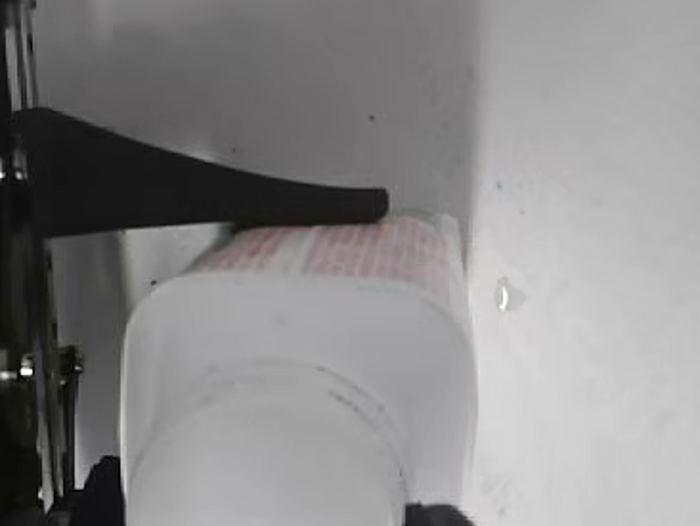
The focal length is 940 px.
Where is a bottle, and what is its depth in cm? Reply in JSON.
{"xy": [301, 381], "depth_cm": 12.7}
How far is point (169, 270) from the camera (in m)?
0.246
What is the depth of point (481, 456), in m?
0.248
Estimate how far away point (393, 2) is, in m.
0.210
